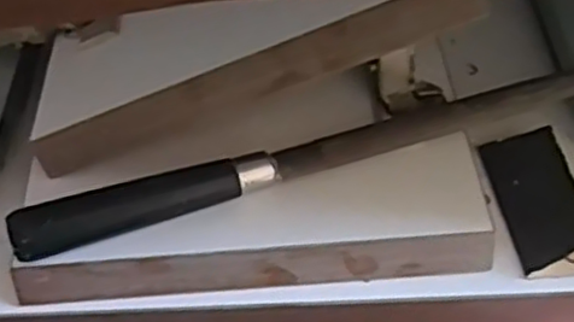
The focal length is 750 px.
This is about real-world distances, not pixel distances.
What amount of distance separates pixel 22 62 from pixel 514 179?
0.28 metres

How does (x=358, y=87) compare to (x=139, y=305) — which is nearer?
(x=139, y=305)

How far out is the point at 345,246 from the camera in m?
0.36

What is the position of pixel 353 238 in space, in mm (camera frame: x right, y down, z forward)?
(32, 37, 358)

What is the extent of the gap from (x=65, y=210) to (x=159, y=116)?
0.06 metres

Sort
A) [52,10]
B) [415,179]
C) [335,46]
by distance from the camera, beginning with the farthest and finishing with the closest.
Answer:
[415,179] > [335,46] > [52,10]

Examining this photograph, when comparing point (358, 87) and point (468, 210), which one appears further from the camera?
point (358, 87)

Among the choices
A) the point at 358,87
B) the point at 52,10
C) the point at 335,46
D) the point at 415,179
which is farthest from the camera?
the point at 358,87

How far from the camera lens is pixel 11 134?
41.9cm

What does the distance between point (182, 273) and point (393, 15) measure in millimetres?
154

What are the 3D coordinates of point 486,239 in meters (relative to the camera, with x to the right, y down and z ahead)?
(0.095, 0.038, 0.360)

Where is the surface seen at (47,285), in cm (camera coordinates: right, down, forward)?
(-11.5, 6.0, 35.8)

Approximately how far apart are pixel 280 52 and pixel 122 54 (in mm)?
108

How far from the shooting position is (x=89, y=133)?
0.37 meters

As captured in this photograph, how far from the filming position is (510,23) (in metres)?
0.48

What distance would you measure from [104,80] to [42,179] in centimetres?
6.2

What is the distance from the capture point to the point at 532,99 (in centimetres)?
39.9

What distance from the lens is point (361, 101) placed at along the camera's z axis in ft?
1.36

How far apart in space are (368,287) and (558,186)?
0.365ft

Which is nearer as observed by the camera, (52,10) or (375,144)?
(52,10)

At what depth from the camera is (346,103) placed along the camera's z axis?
1.358 feet

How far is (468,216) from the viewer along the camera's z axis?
0.36 metres

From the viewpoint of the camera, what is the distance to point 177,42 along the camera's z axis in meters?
0.40
